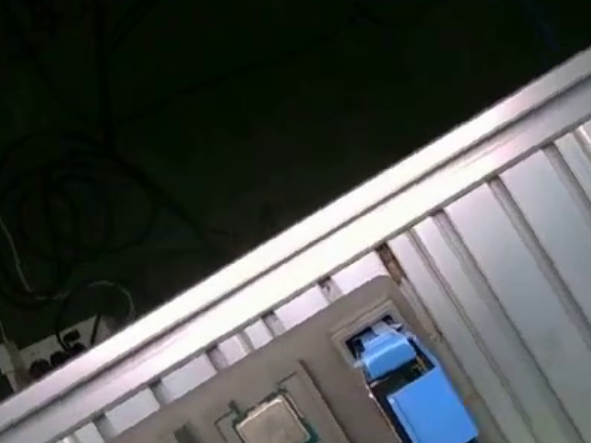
distance from the square processor chip at pixel 267,430 to the surface at 3,194 (centimeters)? Number only. 109.6
hey which is further back, the surface at 437,74 or the square processor chip at pixel 267,430 surface at 437,74
The surface at 554,285 is how far from the camera (centimeters)? Number only. 34.2
Along the viewing direction, how far away is the surface at 129,283 (centimeters)? Number only. 119.6
